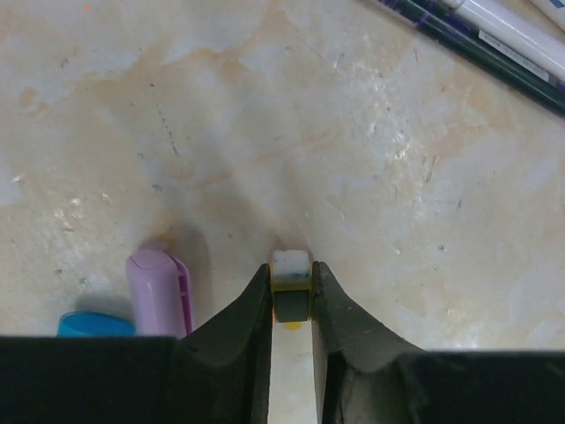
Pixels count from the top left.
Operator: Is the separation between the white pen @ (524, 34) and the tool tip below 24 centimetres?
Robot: Yes
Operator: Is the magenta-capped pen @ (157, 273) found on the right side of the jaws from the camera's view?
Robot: No
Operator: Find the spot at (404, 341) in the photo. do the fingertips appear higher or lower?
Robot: Higher
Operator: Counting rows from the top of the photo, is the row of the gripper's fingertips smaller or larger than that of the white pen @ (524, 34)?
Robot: Larger
